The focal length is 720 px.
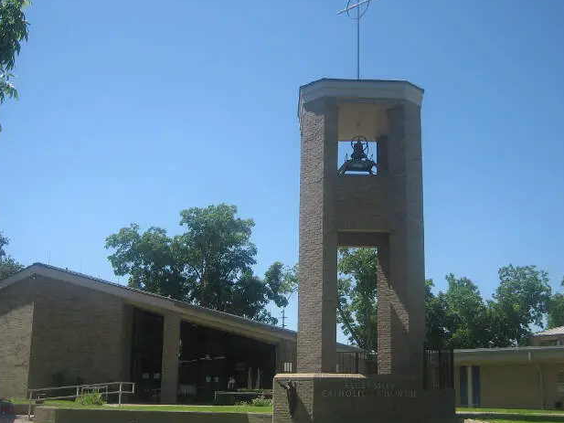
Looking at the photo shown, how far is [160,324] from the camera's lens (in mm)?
37223

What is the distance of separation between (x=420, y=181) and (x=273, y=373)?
19161 millimetres

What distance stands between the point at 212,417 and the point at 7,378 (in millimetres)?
15510

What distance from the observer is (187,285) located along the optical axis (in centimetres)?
5679

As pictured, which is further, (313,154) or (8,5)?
(313,154)

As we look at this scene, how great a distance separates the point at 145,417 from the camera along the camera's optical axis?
70.2 ft

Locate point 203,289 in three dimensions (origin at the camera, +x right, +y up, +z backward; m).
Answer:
(-6.08, -6.02, -55.75)

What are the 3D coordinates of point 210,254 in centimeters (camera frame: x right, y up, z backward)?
(-559, -337, -5651)

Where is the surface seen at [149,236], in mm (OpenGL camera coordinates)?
(-10415, -1943, -56782)

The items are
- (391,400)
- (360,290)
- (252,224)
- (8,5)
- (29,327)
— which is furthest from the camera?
(252,224)

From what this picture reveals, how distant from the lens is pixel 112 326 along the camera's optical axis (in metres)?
32.9

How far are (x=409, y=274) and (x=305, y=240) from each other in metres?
3.11

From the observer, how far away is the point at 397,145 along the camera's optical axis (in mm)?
21211

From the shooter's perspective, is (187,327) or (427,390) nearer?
(427,390)

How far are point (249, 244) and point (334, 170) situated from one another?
36.9m

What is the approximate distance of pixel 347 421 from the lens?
18.2 meters

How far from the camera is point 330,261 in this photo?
20090 mm

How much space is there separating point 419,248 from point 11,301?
69.1 ft

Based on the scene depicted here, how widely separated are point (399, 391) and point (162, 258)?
39.4 m

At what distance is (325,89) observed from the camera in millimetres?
21122

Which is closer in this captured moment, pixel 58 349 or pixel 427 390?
pixel 427 390

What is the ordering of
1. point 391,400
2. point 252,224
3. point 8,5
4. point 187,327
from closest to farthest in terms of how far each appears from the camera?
1. point 8,5
2. point 391,400
3. point 187,327
4. point 252,224

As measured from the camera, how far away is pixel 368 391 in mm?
18585
